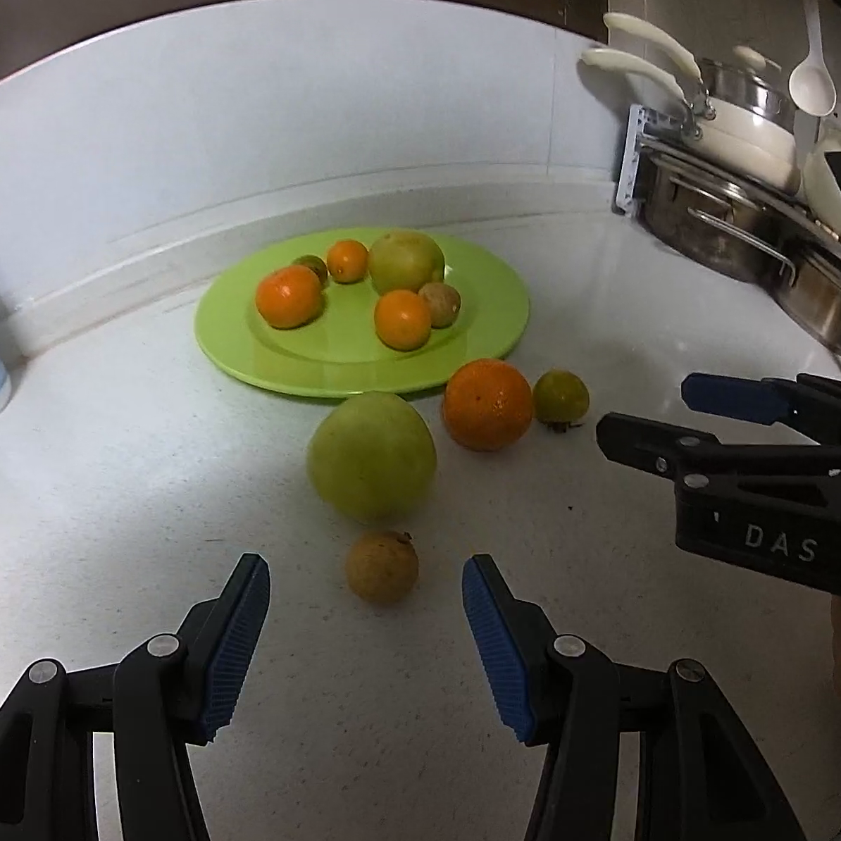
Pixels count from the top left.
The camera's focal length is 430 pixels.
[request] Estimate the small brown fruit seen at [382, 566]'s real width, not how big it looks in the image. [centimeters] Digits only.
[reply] 2.6
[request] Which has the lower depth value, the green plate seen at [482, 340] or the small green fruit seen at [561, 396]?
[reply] small green fruit
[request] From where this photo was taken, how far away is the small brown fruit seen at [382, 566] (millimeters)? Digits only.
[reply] 143
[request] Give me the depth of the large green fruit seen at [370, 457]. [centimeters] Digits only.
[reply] 15.0
